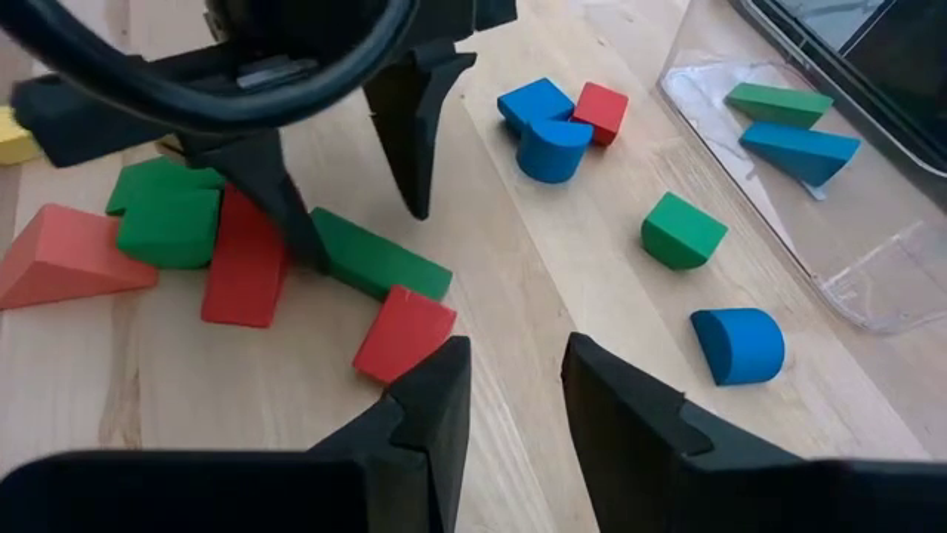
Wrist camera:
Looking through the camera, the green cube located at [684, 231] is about 25.3 centimeters away.
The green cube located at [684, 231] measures 3.8 centimeters across.
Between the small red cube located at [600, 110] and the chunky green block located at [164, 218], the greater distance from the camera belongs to the small red cube.
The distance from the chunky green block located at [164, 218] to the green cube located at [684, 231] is 24.9 centimeters.
